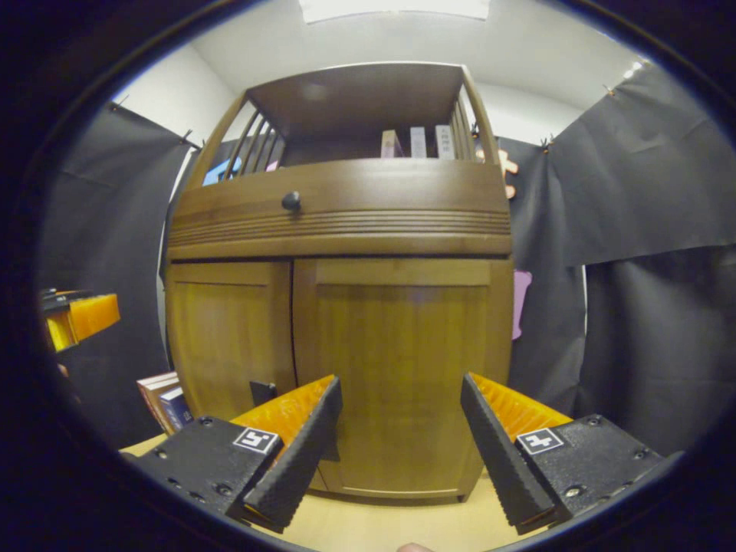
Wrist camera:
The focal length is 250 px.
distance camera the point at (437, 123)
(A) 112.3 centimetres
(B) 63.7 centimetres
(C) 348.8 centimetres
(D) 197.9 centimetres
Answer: B
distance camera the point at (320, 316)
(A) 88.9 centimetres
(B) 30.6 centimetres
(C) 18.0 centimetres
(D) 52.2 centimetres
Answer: B
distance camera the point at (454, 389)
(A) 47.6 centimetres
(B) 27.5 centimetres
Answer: B
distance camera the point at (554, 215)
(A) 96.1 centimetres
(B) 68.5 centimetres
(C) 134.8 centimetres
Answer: A
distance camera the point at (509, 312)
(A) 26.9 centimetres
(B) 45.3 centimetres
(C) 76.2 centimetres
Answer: A
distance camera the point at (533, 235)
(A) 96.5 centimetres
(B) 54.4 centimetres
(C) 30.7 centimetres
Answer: A
